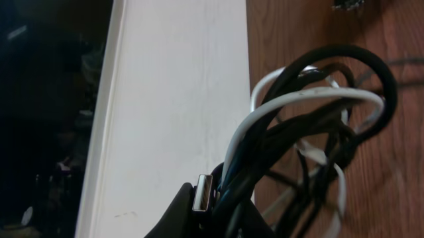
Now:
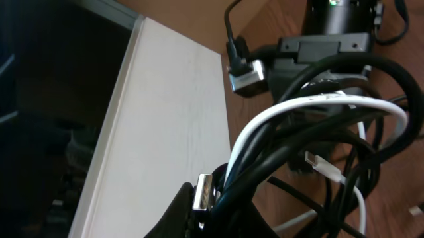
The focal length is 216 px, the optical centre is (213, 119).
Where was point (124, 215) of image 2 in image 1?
[141, 123]
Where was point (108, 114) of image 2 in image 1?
[113, 16]
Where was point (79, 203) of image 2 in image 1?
[96, 110]
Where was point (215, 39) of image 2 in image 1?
out of view
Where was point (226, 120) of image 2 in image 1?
[246, 30]
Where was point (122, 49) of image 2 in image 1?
out of view
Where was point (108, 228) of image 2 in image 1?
[126, 134]
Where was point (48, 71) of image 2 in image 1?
out of view
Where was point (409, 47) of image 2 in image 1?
out of view
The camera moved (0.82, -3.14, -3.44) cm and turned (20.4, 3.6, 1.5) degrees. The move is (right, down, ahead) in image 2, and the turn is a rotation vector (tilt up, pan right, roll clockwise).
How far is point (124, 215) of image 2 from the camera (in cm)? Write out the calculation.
Same point in image 1: (141, 123)
Lens distortion: small
Corrected for the turn = (141, 123) rotated by (-20.4, -3.6, -1.5) degrees = (120, 207)
Shift in y = 207 − 215 = -8 px, too small to triangulate
Estimated depth ≈ 43.6 cm
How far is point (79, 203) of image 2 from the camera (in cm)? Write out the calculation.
Same point in image 1: (96, 110)
Lens distortion: small
Corrected for the turn = (96, 110) rotated by (-20.4, -3.6, -1.5) degrees = (71, 194)
Shift in y = 194 − 203 = -9 px, too small to triangulate
Estimated depth ≈ 42.6 cm
